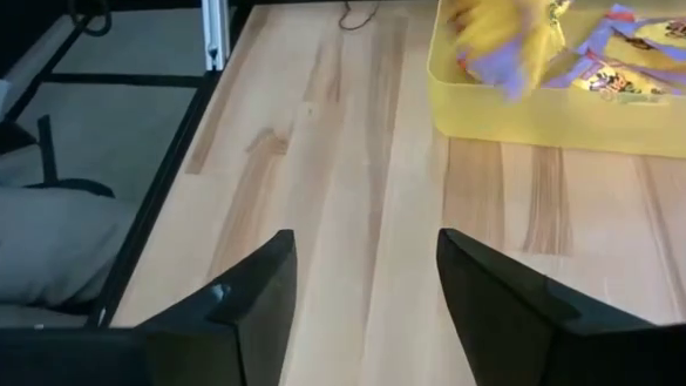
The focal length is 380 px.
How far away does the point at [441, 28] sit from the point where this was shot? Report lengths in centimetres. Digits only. 29.2
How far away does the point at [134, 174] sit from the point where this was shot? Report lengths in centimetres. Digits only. 144.5
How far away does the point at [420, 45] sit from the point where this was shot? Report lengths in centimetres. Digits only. 37.5
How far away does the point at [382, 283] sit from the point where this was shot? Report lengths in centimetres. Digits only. 26.3
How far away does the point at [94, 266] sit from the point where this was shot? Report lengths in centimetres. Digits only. 54.6
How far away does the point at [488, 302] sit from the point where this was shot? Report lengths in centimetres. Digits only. 8.3
